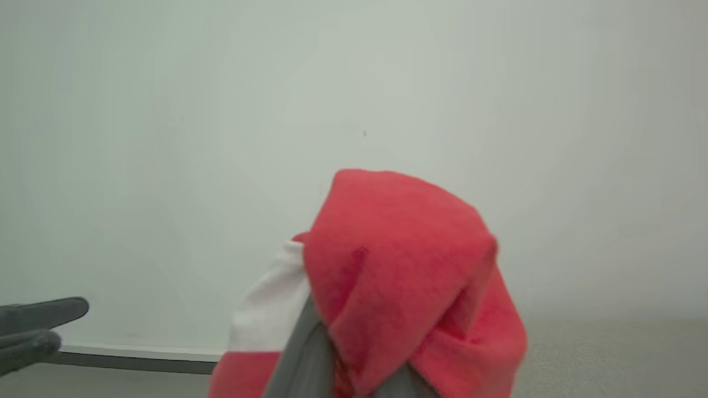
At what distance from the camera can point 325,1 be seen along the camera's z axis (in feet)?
2.004

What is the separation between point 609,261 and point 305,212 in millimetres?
692

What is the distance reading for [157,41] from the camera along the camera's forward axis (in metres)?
0.628

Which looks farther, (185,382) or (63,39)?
(185,382)

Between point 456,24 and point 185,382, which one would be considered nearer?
point 456,24

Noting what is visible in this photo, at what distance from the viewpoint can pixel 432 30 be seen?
617mm

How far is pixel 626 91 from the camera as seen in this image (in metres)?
0.626

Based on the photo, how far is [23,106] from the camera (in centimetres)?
65.2

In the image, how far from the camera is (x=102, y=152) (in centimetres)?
66.9

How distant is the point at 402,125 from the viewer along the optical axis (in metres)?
0.653

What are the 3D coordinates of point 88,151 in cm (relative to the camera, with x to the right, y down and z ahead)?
(-54.3, -9.7, 66.9)

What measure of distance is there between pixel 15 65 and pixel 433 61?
0.810 metres

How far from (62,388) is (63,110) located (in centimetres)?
63.4

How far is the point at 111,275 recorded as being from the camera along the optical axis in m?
0.722

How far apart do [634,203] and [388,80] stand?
58.4 centimetres

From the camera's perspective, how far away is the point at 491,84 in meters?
0.633

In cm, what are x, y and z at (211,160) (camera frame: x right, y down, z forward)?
(-28.9, -7.7, 67.1)

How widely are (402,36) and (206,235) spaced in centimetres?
56.0

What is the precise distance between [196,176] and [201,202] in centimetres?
5.3

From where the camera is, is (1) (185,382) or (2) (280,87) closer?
(2) (280,87)

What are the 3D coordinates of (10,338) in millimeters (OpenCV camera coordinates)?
(-163, 65, 142)
